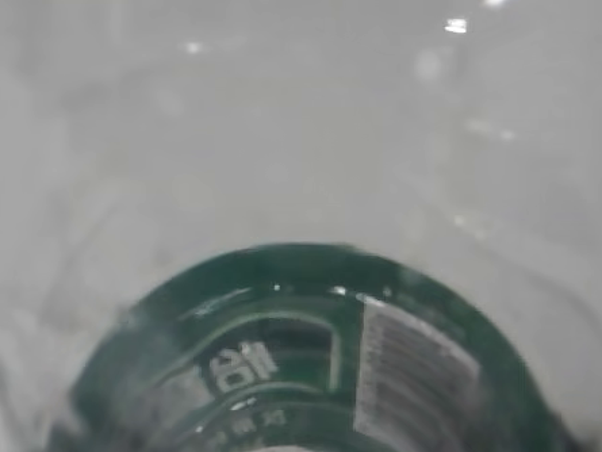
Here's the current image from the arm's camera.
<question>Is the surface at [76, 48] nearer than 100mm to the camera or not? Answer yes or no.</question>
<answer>No</answer>
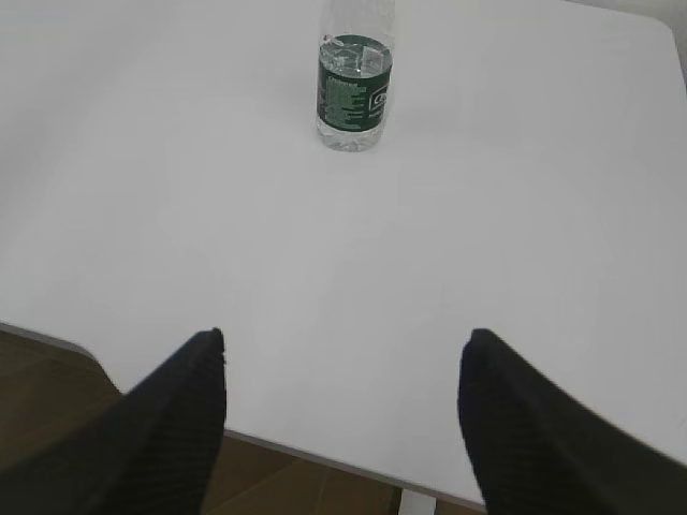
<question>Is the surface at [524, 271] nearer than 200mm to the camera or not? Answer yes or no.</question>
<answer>No</answer>
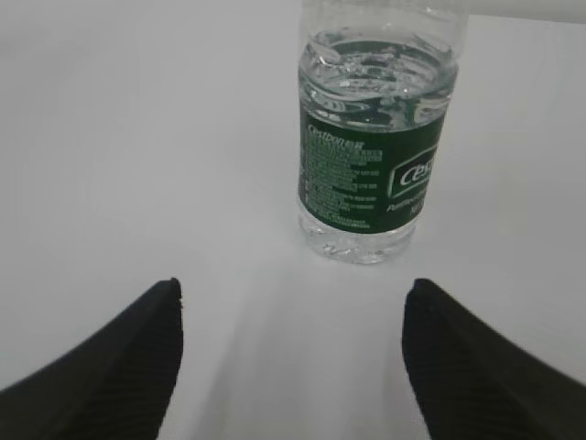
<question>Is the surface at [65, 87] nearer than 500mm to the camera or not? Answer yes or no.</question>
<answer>Yes</answer>
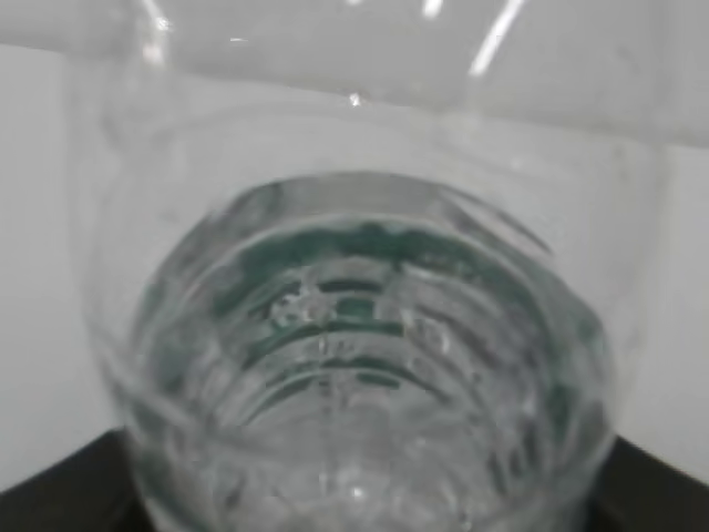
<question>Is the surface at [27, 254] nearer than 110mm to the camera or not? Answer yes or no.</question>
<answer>No</answer>
